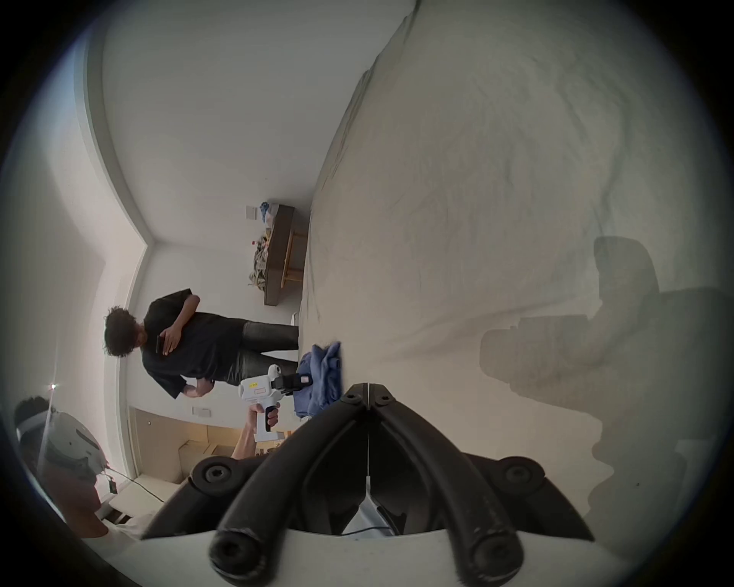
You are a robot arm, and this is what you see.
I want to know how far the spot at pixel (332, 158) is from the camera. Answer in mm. 1037 millimeters
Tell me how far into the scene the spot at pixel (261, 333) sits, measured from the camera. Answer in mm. 997 millimeters
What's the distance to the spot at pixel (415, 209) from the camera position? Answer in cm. 29.9 centimeters
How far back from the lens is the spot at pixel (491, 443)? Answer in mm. 142 millimeters
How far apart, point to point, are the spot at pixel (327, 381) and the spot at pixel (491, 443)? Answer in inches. 16.0 inches
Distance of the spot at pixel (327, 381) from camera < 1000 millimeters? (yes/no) Yes
